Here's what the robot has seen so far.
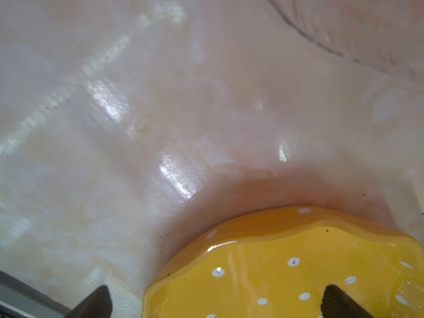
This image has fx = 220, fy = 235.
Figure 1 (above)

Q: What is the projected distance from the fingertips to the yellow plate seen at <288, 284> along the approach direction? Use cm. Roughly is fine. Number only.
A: 4
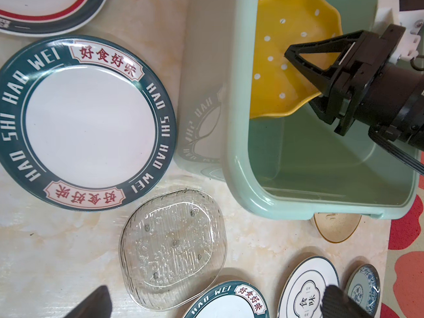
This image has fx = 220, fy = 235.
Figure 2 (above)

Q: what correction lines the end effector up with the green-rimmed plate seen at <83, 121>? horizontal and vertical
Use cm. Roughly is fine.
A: left: 15, then up: 2
